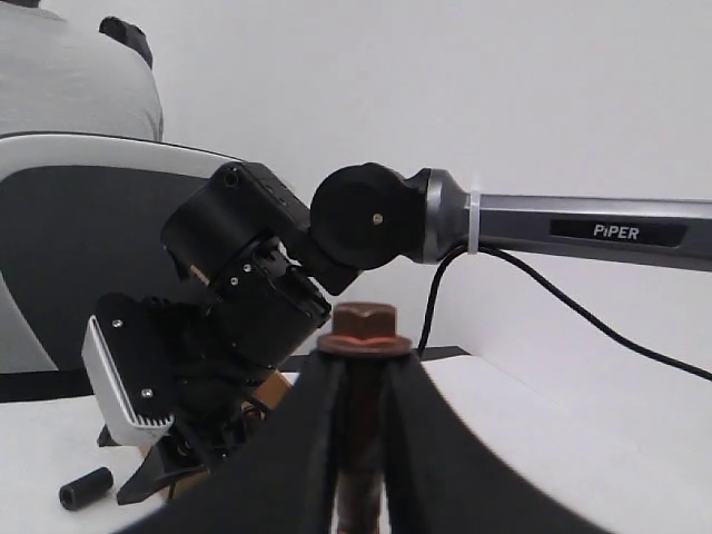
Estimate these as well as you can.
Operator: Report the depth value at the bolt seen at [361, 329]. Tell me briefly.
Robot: Close to 10.9 cm.
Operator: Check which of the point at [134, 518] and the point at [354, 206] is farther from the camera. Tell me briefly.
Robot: Probably the point at [134, 518].
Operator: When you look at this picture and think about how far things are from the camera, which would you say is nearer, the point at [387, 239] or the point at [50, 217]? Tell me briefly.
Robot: The point at [387, 239] is the nearer one.
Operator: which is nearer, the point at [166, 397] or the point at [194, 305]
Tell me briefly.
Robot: The point at [166, 397] is nearer.
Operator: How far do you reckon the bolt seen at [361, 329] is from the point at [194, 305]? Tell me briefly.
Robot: It's about 25.5 cm.
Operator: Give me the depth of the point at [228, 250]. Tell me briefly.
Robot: Approximately 31.6 cm.
